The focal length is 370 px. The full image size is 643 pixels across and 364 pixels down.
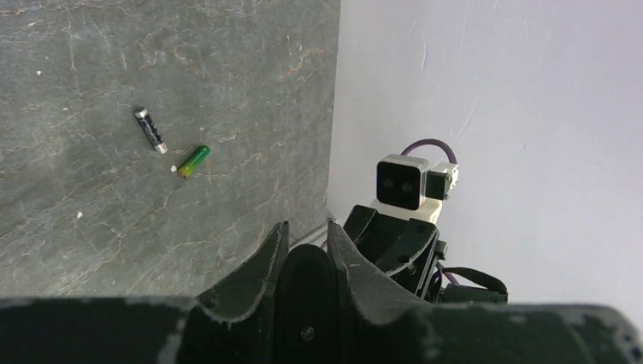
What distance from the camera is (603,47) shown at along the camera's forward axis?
25.32 inches

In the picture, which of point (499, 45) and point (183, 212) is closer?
point (183, 212)

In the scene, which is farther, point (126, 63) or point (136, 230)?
point (136, 230)

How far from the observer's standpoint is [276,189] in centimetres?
55.4

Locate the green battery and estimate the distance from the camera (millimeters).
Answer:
(192, 161), 354 millimeters

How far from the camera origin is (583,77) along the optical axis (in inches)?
25.93

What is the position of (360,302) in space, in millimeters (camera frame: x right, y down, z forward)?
(8, 24, 74)

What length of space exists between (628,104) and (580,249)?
0.883ft

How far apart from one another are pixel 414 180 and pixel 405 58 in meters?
0.51

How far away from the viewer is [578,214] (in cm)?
69.1

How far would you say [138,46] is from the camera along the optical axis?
28.7 cm

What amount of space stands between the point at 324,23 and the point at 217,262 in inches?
18.32

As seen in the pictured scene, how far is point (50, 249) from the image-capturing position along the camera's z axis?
23.8 cm

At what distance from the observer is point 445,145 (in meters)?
0.75

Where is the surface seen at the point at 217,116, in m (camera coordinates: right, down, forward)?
(-0.112, -0.071, 0.395)

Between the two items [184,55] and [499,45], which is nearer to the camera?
[184,55]

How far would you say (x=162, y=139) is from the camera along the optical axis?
0.31m

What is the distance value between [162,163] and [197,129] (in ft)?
0.19
